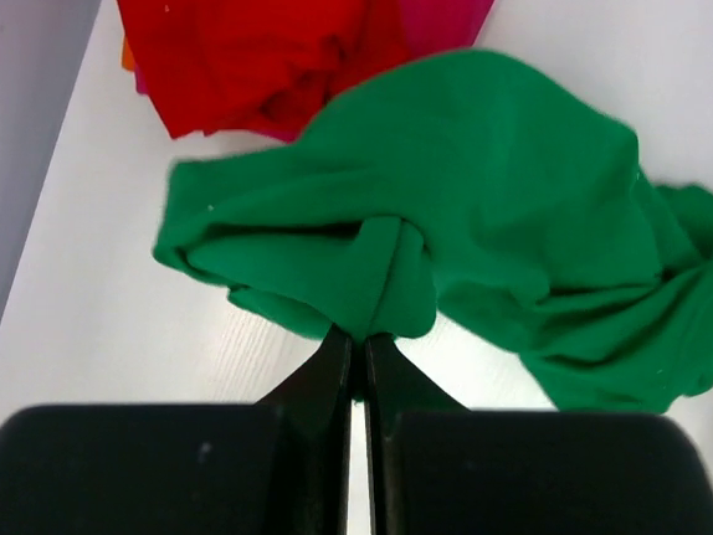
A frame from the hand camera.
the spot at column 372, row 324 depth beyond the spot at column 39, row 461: 0.100 m
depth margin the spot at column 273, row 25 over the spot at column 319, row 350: 0.196 m
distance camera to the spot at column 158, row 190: 0.450 m
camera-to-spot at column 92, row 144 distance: 0.457 m
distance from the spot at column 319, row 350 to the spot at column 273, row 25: 0.266 m
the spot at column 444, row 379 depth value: 0.420 m
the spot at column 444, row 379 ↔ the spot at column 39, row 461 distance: 0.408 m
